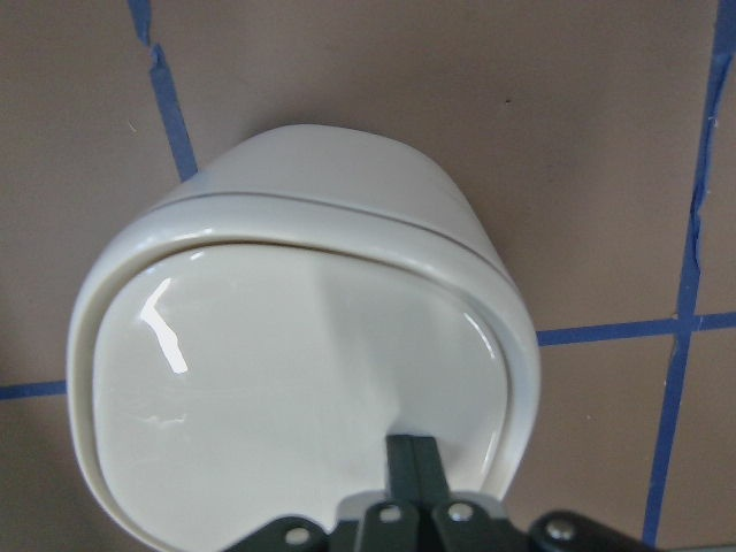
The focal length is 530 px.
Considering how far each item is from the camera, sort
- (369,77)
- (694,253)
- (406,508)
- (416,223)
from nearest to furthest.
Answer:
(406,508), (416,223), (369,77), (694,253)

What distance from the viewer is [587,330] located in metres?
0.29

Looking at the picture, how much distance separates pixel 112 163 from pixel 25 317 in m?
0.11

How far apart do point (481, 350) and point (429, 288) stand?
23 millimetres

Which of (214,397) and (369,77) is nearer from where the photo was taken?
(214,397)

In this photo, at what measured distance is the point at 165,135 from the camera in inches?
9.67

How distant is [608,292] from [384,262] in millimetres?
187

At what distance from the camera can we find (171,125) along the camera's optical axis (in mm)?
244

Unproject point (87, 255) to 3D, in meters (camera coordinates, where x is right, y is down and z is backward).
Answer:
(-0.149, -0.009, -0.275)

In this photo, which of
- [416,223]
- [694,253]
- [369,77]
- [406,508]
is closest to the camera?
[406,508]

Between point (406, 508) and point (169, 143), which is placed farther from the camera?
point (169, 143)

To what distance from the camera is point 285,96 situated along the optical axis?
23.7cm

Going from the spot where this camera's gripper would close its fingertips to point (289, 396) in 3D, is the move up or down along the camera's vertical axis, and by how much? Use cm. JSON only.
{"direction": "up", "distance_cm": 2.5}

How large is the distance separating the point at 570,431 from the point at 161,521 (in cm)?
24.2

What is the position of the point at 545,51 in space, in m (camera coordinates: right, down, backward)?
(0.073, -0.094, -0.226)

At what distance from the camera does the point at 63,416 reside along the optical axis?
326 millimetres

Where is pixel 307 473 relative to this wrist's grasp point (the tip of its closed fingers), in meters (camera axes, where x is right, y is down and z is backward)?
(-0.031, 0.000, -0.001)

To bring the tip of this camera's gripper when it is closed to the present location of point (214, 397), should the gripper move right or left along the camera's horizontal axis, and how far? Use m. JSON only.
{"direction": "left", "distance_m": 0.056}

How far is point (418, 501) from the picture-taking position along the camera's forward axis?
0.12m

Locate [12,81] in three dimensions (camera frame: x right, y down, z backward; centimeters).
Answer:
(-16.2, -8.6, -23.6)

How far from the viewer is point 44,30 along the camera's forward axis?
0.741 feet

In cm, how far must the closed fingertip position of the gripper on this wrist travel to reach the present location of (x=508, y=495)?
21.8

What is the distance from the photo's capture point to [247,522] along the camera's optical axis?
168 millimetres

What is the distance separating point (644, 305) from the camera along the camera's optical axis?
0.28 m

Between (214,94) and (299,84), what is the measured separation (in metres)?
0.04

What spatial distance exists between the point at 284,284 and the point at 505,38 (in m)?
0.16

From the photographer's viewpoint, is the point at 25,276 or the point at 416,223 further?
the point at 25,276
